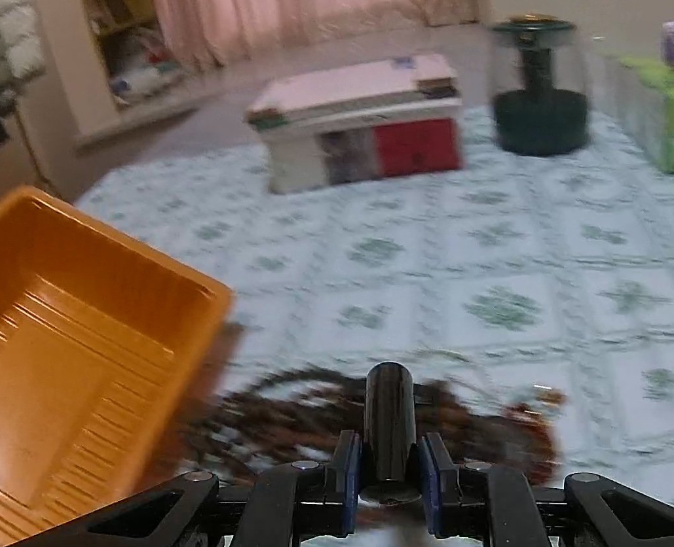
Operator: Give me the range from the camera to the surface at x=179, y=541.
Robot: It's roughly 6.5 centimeters from the lens.
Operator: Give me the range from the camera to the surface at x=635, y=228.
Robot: It's roughly 36.0 centimeters from the lens.
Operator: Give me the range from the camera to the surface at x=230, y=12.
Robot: It's roughly 192.2 centimeters from the lens.
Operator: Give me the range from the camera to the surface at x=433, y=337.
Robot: It's roughly 31.9 centimeters from the lens.
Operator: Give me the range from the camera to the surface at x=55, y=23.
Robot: It's roughly 142.1 centimeters from the lens.
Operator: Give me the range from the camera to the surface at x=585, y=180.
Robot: It's roughly 43.5 centimeters from the lens.
